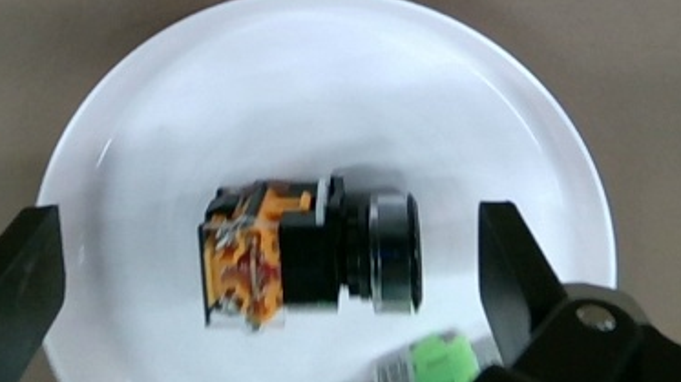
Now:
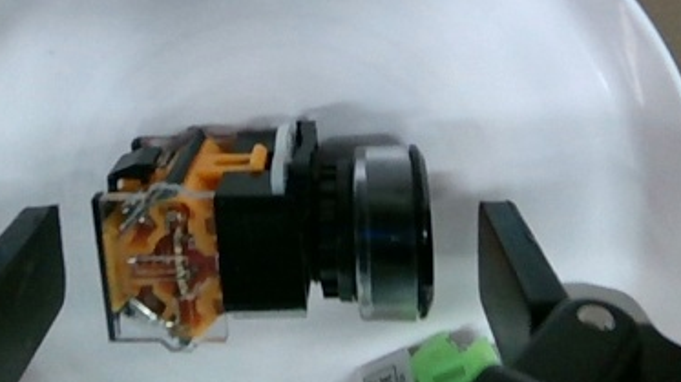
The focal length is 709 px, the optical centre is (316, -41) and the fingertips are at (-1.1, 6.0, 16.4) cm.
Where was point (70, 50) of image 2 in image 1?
[175, 127]
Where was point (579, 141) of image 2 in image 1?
[526, 192]
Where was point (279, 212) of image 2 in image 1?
[320, 237]
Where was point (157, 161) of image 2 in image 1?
[237, 203]
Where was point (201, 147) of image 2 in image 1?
[265, 194]
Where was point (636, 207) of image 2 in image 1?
[566, 239]
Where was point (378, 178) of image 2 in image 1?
[386, 216]
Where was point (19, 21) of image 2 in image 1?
[141, 108]
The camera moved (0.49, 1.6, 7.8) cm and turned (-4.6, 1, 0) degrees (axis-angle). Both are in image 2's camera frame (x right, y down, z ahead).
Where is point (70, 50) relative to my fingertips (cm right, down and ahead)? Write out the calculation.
Same point in image 1: (175, 127)
Lens distortion: small
Without the rotation = (175, 127) rotated by (4.6, -1, 0) degrees = (164, 68)
Parallax in x = 164 - 70 = 94 px
Pixels from centre = 164 - 316 = -152 px
Depth = (focal length * move right - pixels from centre * move ahead) / parallax = (709 * 0.49 - (-152) * 7.8) / 94 = (347.41 - (-1185.6)) / 94 = 1533.01 / 94 = 16.3 cm
Right of the camera = (x - centre x) * depth / focal length = (70 - 316) * 16.3 / 709 = -5.7 cm
Down from the camera = (y - centre y) * depth / focal length = (50 - (-41)) * 16.3 / 709 = 2.1 cm
From the fingertips = (right, down, depth) - fingertips = (-5.7, 2.1, 16.3) - (-1.1, 6.0, 16.4) = (-4.6, -3.9, -0.1) cm
Between the fingers? no
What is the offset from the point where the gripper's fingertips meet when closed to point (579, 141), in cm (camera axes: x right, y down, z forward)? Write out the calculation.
Same point in image 1: (526, 192)
Lens distortion: small
Without the rotation = (526, 192) rotated by (4.6, -1, 0) degrees = (508, 129)
Parallax in x = 508 - 579 = -71 px
Pixels from centre = 508 - 316 = 192 px
Depth = (focal length * move right - pixels from centre * move ahead) / parallax = (709 * 0.49 - 192 * 7.8) / (-71) = (347.41 - 1497.6) / (-71) = -1150.19 / (-71) = 16.2 cm
Right of the camera = (x - centre x) * depth / focal length = (579 - 316) * 16.2 / 709 = 6.0 cm
Down from the camera = (y - centre y) * depth / focal length = (141 - (-41)) * 16.2 / 709 = 4.2 cm
From the fingertips = (right, down, depth) - fingertips = (6.0, 4.2, 16.2) - (-1.1, 6.0, 16.4) = (7.1, -1.8, -0.2) cm
Between the fingers? no
